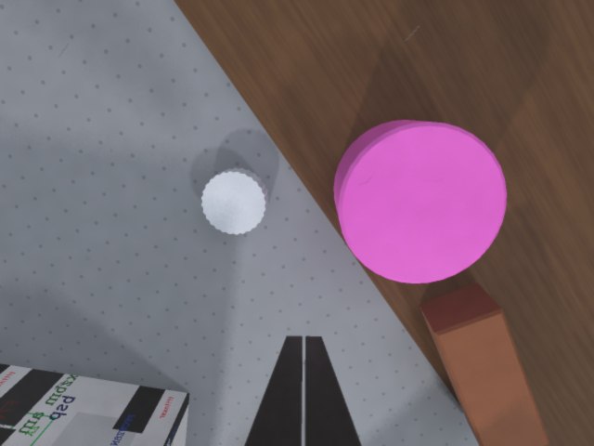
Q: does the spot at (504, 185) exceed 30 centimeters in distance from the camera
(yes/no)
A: No
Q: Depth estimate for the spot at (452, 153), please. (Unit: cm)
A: 12.8
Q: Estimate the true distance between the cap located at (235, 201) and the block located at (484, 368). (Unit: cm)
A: 12.5
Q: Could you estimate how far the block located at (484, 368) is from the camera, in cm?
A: 16.1
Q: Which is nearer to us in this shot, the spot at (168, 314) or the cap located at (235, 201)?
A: cap located at (235, 201)
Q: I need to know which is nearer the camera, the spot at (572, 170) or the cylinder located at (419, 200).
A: cylinder located at (419, 200)
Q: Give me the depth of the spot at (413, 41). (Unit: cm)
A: 15.3
